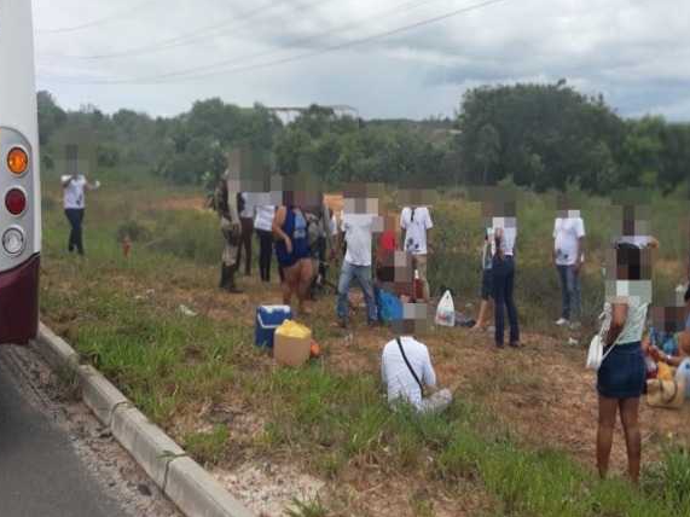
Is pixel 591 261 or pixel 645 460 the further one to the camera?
pixel 591 261

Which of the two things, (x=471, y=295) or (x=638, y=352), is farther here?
(x=471, y=295)

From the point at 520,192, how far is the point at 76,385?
451cm

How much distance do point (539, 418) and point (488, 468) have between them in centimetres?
229

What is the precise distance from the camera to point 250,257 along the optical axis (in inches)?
474

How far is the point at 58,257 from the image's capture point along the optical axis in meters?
11.9

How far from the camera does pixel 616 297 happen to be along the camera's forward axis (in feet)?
13.5

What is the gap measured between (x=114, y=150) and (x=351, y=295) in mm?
25485

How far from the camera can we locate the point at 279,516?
11.1 ft

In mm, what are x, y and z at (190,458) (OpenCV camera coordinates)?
(-864, 1117, 3906)

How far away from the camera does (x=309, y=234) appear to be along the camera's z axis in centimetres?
798

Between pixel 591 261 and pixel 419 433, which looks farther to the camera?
pixel 591 261

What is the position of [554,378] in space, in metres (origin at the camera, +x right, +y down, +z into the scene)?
(2.11, 1.22, 7.01)

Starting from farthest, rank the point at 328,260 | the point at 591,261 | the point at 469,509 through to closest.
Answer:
the point at 328,260, the point at 591,261, the point at 469,509

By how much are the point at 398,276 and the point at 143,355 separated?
2.52m

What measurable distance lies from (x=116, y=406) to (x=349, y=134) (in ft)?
25.9

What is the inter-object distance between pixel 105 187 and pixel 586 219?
2367 centimetres

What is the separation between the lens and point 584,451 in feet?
17.6

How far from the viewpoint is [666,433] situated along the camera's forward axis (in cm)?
573

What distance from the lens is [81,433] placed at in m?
4.62

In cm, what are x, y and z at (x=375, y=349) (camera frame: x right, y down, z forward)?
(31, 92, 705)

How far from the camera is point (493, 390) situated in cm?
633

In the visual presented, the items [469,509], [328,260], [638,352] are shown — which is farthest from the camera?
[328,260]
